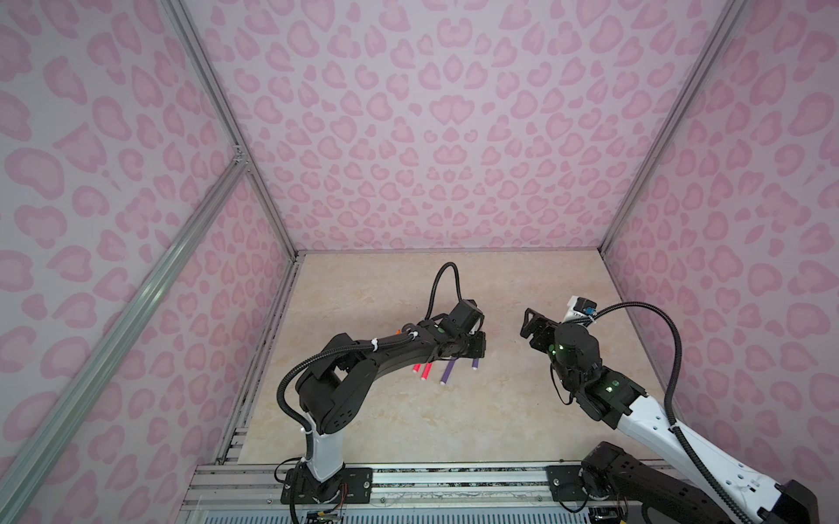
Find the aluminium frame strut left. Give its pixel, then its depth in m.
(239, 162), 0.915 m
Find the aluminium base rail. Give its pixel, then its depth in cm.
(254, 487), 76.4 cm
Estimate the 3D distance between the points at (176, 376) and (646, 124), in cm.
134.2
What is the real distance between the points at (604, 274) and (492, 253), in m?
0.40
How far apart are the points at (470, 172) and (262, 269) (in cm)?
75.0
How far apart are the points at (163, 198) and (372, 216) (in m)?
0.58
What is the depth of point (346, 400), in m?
0.48
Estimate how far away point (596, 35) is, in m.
0.76
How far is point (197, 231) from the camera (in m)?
0.73
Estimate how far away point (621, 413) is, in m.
0.52
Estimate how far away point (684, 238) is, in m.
0.89
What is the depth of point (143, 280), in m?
0.64
